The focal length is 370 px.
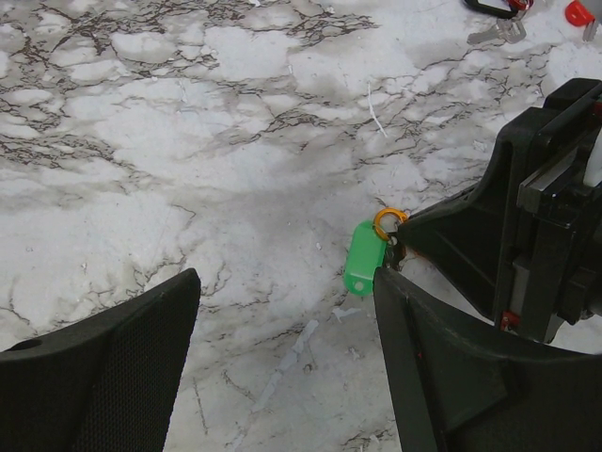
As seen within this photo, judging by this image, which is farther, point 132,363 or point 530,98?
point 530,98

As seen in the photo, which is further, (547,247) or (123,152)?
(123,152)

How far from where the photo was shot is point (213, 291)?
0.220 m

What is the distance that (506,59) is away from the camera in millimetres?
286

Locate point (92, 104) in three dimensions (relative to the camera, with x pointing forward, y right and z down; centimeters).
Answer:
(22.7, -13.2, -7.9)

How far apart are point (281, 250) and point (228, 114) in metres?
0.095

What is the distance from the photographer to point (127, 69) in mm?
235

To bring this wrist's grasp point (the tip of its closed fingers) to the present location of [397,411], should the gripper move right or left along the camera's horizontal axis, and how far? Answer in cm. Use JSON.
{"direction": "right", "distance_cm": 3.6}

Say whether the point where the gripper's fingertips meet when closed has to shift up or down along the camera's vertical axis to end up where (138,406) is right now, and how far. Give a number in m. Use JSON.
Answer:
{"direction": "down", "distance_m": 0.026}

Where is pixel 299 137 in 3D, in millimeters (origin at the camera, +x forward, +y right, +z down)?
(246, -3, -62)

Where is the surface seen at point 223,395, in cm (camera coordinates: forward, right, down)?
(21.0, -4.6, 9.4)

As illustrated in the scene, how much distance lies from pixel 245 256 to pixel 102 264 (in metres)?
0.083

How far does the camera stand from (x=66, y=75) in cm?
22.8

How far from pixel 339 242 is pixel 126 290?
0.130m

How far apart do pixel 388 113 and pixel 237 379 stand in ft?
0.660

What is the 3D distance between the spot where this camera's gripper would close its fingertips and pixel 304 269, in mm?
82

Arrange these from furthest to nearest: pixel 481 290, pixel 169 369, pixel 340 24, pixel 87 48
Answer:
pixel 340 24 > pixel 87 48 > pixel 481 290 > pixel 169 369

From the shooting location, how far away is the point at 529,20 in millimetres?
297

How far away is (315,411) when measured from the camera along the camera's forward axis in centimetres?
21.7

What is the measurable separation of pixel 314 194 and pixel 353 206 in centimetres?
2.7

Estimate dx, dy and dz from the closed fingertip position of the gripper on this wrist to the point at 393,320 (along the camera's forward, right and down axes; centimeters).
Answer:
(-3.1, 3.6, 1.0)

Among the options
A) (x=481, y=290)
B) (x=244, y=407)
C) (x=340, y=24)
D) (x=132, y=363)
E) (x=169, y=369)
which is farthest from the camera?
(x=340, y=24)

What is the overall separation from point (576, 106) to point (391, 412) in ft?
0.613

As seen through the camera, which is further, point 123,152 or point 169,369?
point 123,152

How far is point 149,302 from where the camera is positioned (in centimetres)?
10.3

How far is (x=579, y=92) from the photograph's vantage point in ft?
0.436

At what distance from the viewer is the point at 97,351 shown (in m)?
0.073
